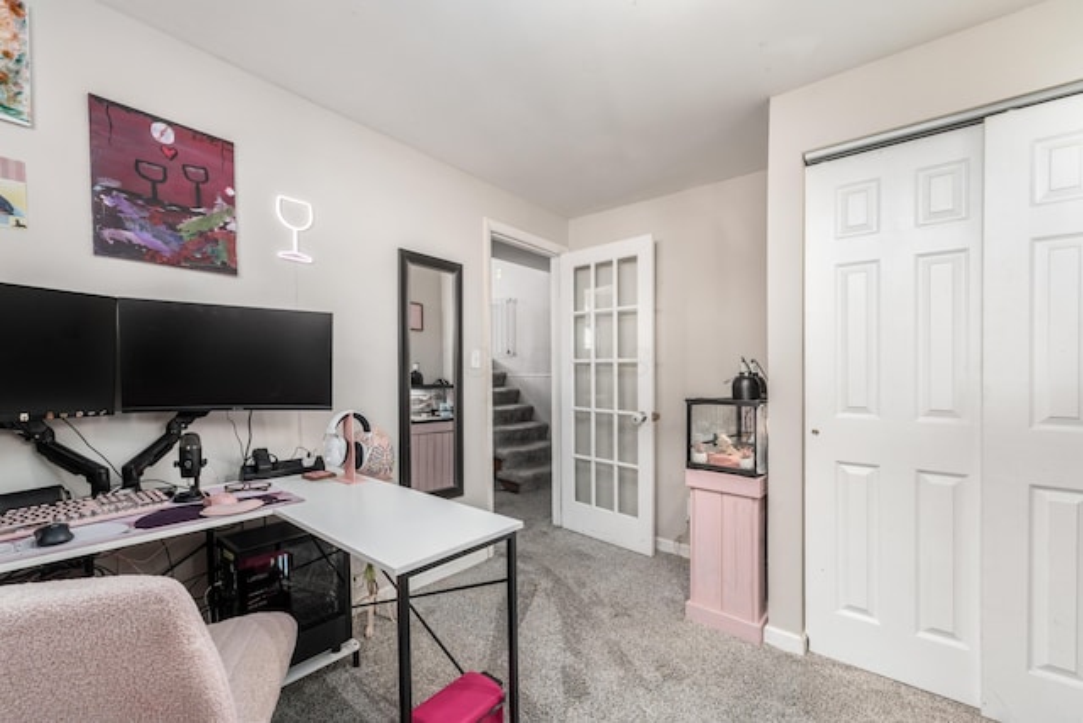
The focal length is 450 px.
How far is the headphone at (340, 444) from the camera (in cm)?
194.1
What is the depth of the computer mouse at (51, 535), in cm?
117.2
